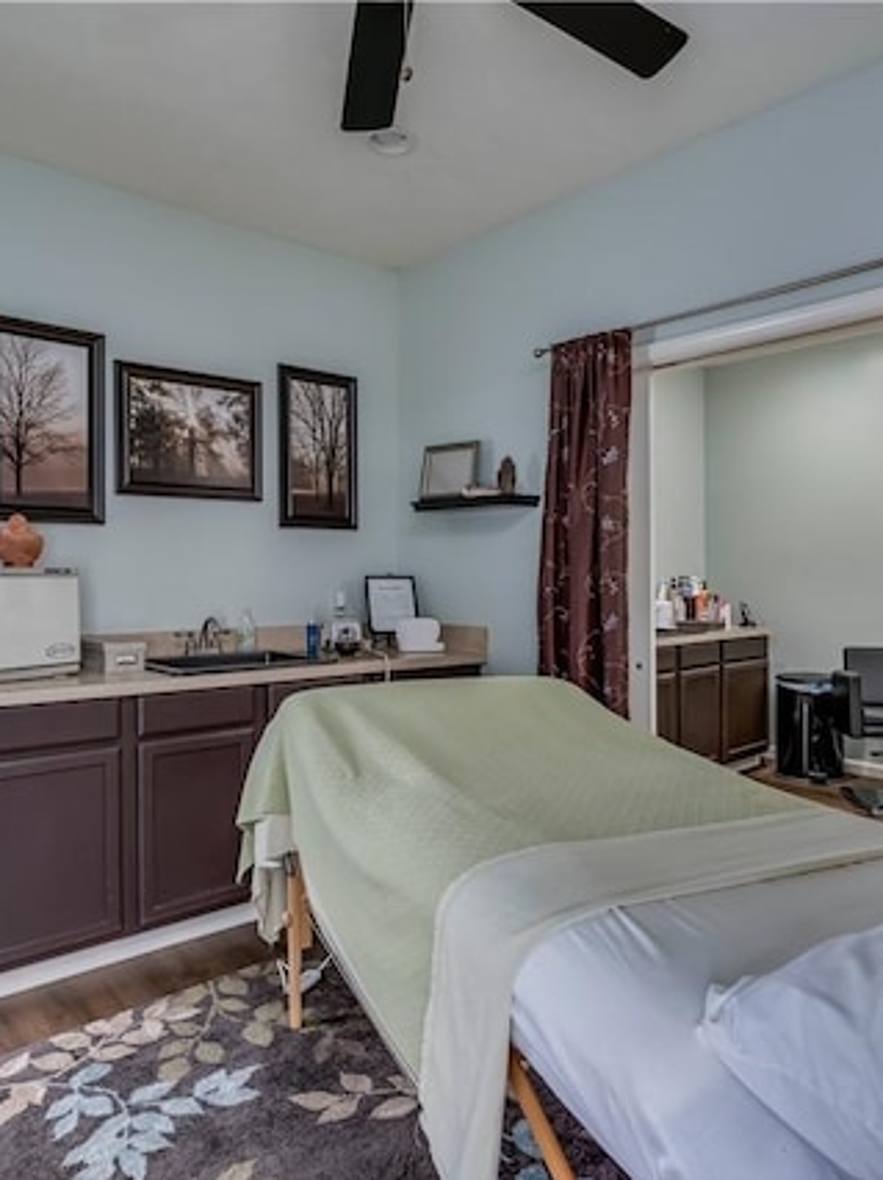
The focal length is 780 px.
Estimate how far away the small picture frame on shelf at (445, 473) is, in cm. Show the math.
Opposite edges: (420, 470), (478, 470)
True size ≈ 25.7 cm
Apparent size = 478 − 420 = 58 px
Distance from the camera = focal length × true size / apparent size = 780 × 25.7 / 58 = 345.6 cm
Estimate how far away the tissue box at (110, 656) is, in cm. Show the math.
Opposite edges: (82, 654), (146, 654)
True size ≈ 22.3 cm
Apparent size = 146 − 82 = 64 px
Distance from the camera = focal length × true size / apparent size = 780 × 22.3 / 64 = 271.8 cm
